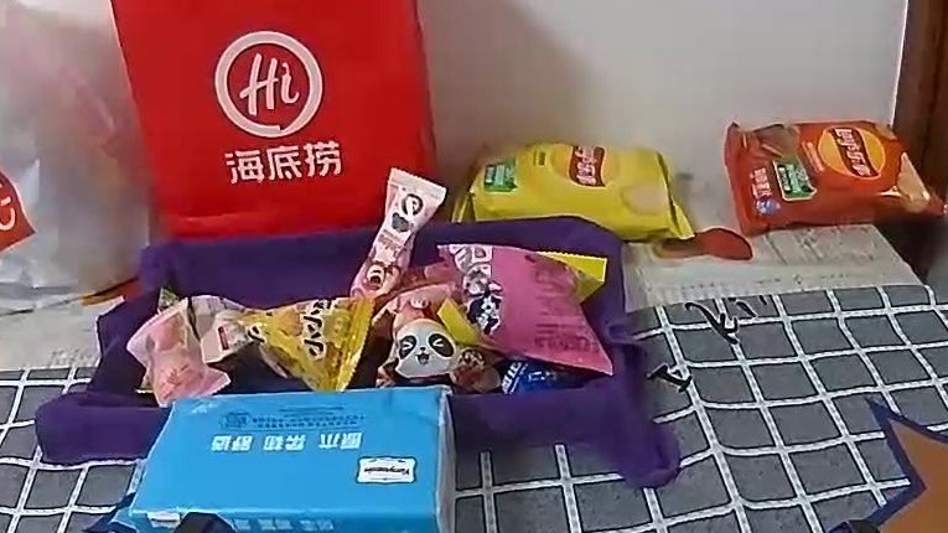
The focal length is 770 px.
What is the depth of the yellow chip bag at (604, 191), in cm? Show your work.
True size: about 17.6 cm
Endpoints: (469, 172), (682, 202)
Size in the image = sqrt((682 - 469)^2 + (202 - 172)^2) = 215 px
Distance from the camera = focal length * true size / size in the image = 770 * 17.6 / 215 = 63.0 cm
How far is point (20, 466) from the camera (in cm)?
40.9
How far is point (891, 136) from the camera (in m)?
0.64
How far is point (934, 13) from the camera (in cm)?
59.9
